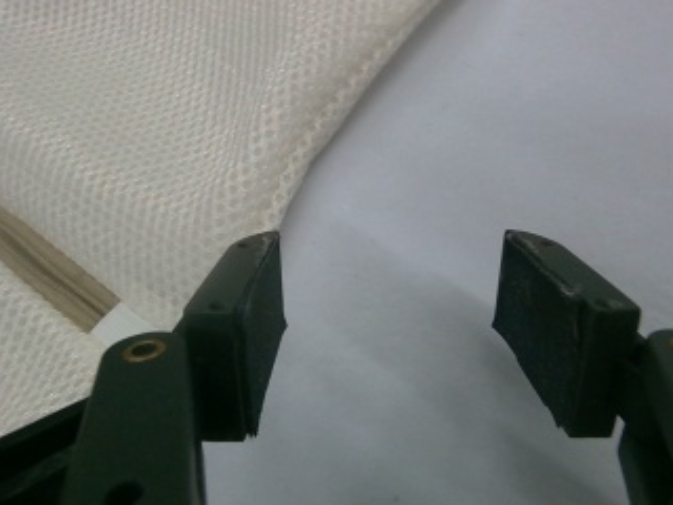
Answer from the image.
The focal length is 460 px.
Estimate the distance that separates the spot at pixel (66, 182) and the spot at pixel (3, 30).
a. 16 cm
b. 9 cm
=> b
Could you figure out which of the spot at pixel (297, 346) and the spot at pixel (3, 30) is farther away?
a. the spot at pixel (297, 346)
b. the spot at pixel (3, 30)
=> b
distance from camera to the spot at pixel (240, 72)?
a. 17 cm
b. 42 cm
c. 27 cm
d. 11 cm
=> a
What's the distance to the spot at pixel (524, 468) from the camera position?
a. 6 cm
b. 4 cm
c. 10 cm
=> c
Please report the distance between the lens and the spot at pixel (249, 59).
a. 17 cm
b. 35 cm
=> a
At what distance from the camera does the spot at pixel (568, 283) appear?
a. 5 cm
b. 7 cm
=> b
How far does the spot at pixel (66, 182) lie from the point of view of this shot?
a. 45 cm
b. 27 cm
c. 17 cm
d. 73 cm
=> c
